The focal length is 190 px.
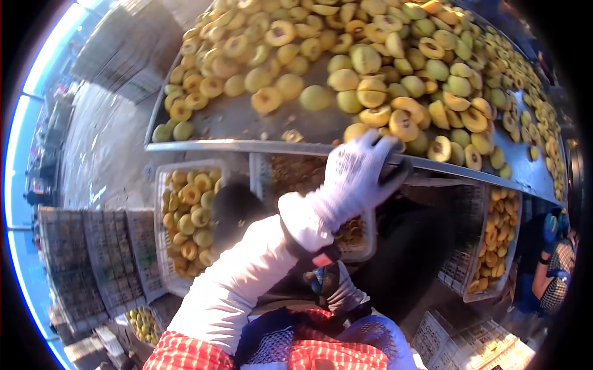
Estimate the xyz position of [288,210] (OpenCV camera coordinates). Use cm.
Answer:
(-0.9, 2.5, 24.7)

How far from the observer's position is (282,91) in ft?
1.299

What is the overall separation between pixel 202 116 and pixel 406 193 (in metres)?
0.777

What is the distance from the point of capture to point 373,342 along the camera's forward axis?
8.87 inches

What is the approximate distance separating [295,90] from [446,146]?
0.366m

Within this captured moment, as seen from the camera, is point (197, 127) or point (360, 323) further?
point (197, 127)

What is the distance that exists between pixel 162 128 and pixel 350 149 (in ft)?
1.707

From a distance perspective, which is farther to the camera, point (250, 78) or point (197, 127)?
point (197, 127)

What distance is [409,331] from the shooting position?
2.150 ft

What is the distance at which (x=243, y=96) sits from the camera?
44.5 centimetres

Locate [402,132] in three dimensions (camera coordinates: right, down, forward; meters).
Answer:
(0.206, -0.113, 0.309)

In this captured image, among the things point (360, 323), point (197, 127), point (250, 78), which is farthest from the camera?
point (197, 127)

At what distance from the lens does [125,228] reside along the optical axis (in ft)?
2.083

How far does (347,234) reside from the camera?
61.4 centimetres

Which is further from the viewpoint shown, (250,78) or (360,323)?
(250,78)

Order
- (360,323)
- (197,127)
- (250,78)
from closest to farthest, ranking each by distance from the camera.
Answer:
(360,323) < (250,78) < (197,127)

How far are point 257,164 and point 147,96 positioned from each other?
130.8 cm

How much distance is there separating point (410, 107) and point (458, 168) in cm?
19.8

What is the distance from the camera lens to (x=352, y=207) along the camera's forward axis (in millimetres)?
223

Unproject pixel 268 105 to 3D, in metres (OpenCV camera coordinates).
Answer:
(-0.060, -0.199, 0.401)

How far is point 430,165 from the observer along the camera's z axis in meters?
0.324

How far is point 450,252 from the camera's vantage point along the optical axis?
1.951 feet

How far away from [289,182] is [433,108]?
528 millimetres
